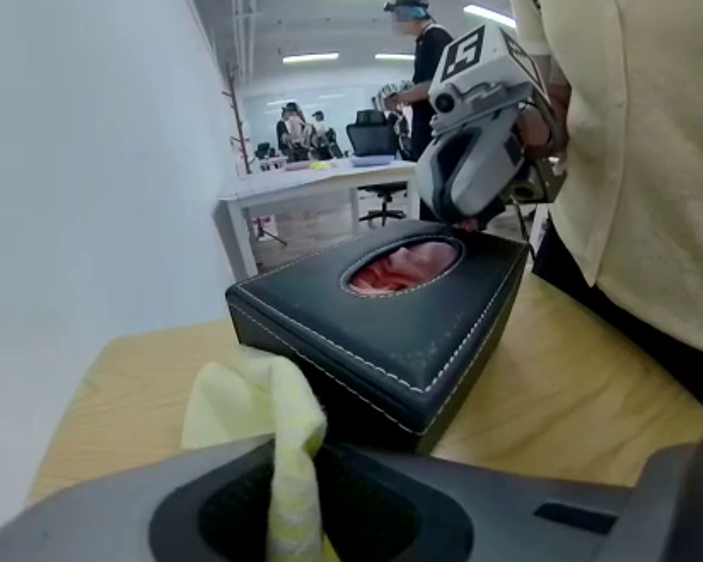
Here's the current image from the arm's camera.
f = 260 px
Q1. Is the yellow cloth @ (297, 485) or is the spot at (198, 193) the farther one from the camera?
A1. spot at (198, 193)

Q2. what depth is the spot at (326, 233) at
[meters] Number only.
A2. 2.72

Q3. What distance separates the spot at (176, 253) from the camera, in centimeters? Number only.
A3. 51

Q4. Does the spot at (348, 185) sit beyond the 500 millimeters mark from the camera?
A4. Yes.

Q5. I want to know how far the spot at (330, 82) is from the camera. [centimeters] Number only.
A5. 413

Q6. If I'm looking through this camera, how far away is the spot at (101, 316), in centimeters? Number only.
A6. 21

